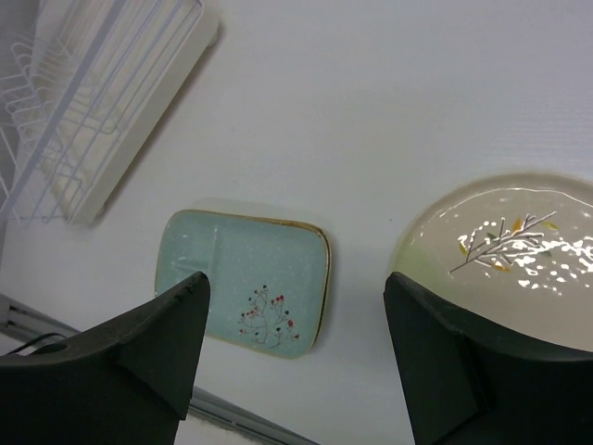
**Question:** The round cream plate @ (501,247) is fixed in place; which horizontal direction should the pale teal divided plate @ (266,266) be shifted to reach it? Return JSON.
**Answer:** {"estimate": "right"}

**Question:** Along the gripper's pointing axis, does a displacement of 5.3 centimeters leave the fingertips short of the plane level with the round cream plate @ (501,247)? Return JSON.
**Answer:** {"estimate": true}

